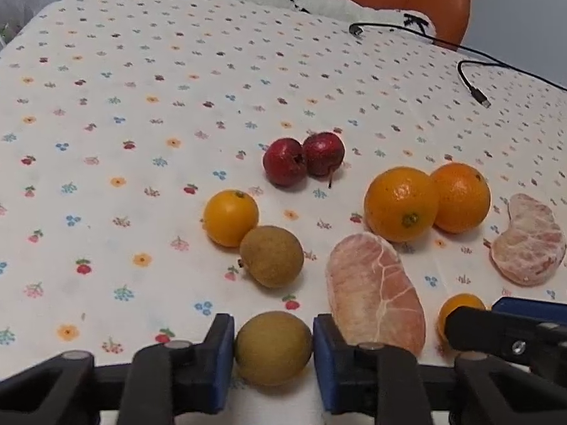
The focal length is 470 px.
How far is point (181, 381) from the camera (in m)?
0.101
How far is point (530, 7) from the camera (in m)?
1.263
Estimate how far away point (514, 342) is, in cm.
15.9
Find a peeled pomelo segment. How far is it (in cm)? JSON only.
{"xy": [374, 300], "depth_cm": 19.0}
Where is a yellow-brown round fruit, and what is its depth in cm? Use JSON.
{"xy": [273, 348], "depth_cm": 14.8}
